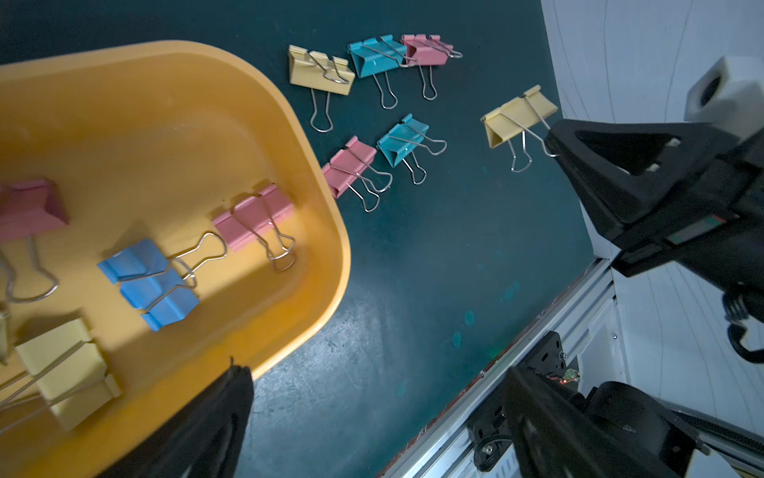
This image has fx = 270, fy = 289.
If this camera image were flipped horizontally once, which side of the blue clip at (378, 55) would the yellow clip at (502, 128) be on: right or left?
Left
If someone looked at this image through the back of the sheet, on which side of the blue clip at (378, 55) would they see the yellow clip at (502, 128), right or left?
Left
